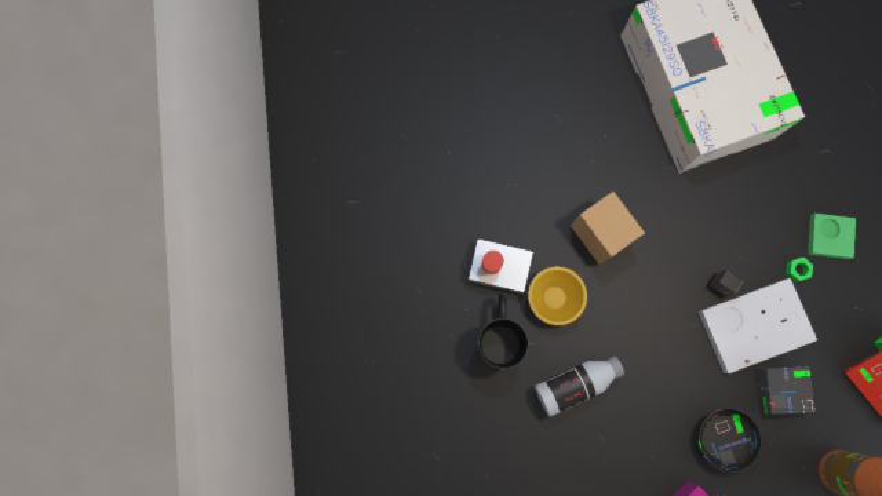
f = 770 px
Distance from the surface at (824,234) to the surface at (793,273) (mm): 83 millimeters
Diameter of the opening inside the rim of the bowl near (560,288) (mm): 78 millimeters
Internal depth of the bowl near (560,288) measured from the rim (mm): 32 millimeters
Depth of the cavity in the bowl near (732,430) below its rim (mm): 24 millimeters
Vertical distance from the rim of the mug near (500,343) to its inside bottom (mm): 74 millimeters
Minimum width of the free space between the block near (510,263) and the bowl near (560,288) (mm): 7 millimeters
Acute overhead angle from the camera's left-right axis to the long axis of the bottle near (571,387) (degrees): 24°
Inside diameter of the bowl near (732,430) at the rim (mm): 88 millimeters
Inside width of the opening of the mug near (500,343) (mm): 69 millimeters
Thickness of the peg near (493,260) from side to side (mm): 31 millimeters
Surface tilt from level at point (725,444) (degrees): 0°
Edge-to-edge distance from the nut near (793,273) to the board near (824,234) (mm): 15 millimeters
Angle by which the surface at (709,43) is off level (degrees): 0°
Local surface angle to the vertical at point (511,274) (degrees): 90°
